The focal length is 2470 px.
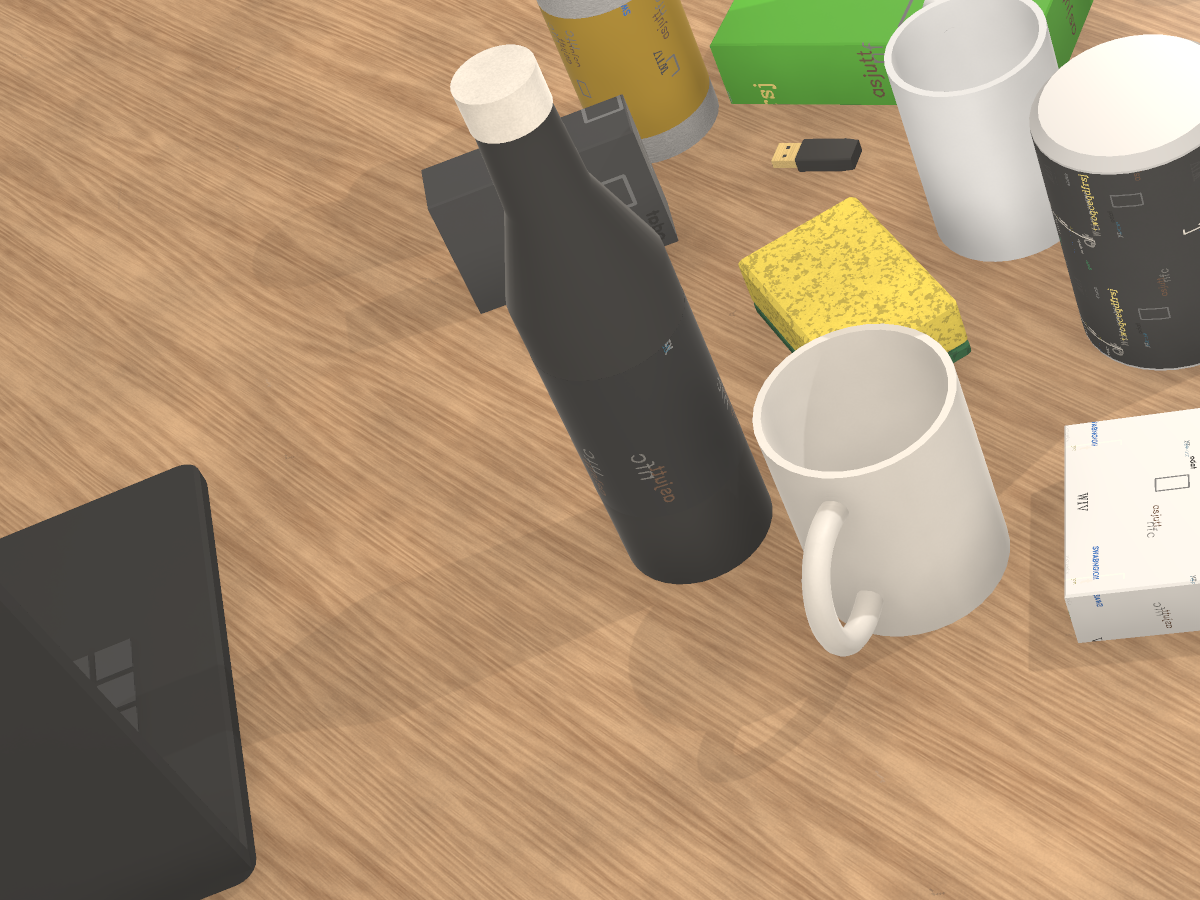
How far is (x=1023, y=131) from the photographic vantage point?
38.12 inches

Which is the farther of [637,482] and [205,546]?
[205,546]

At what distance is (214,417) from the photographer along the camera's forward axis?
1.113 meters

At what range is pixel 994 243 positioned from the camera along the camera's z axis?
3.303 feet

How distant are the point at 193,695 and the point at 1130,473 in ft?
1.230

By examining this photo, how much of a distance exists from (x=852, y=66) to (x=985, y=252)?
0.425 feet

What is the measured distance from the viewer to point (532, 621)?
0.963 meters

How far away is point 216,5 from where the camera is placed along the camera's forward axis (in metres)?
1.354

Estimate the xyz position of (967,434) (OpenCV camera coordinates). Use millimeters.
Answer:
(128, -5, 860)

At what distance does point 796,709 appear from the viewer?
891mm

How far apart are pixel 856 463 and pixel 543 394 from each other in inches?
6.83

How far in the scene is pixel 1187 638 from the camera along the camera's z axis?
85.6 centimetres

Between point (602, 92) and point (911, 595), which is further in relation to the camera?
point (602, 92)

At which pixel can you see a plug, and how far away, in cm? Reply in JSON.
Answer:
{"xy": [818, 155], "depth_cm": 108.6}

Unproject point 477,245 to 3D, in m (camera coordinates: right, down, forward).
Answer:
(-0.053, -0.089, 1.073)

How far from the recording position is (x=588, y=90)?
111.2cm

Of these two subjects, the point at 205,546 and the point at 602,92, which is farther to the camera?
the point at 602,92

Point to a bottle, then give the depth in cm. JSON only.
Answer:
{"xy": [613, 337], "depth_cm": 85.8}

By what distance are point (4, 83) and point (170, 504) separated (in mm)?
410
